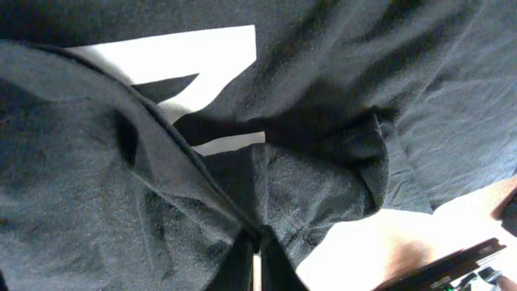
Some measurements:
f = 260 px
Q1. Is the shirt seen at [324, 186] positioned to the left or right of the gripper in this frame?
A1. right

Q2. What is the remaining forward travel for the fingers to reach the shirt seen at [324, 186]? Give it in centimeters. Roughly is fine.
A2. 4 centimeters

